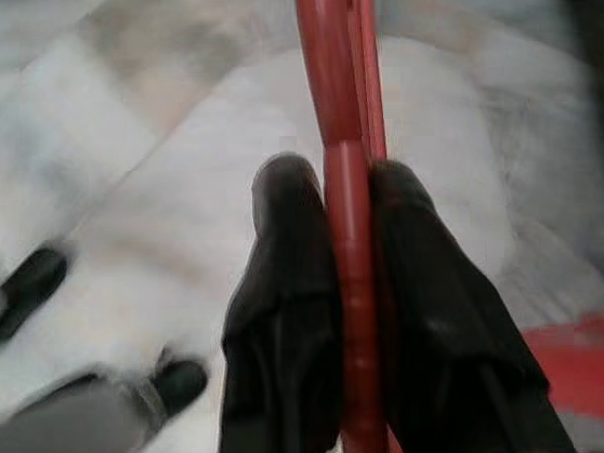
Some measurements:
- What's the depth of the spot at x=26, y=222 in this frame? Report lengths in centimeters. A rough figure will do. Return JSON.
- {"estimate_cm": 67}
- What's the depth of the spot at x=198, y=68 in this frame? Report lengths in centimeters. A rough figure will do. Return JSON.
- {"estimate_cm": 78}
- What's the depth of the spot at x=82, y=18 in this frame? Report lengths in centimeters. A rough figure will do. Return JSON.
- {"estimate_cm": 82}
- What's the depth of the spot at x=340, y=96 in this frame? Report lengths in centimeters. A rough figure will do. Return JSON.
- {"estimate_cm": 8}
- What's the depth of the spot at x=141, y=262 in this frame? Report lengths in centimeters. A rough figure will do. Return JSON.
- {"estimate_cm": 68}
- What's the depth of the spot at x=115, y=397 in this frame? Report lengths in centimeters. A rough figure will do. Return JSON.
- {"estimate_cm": 38}
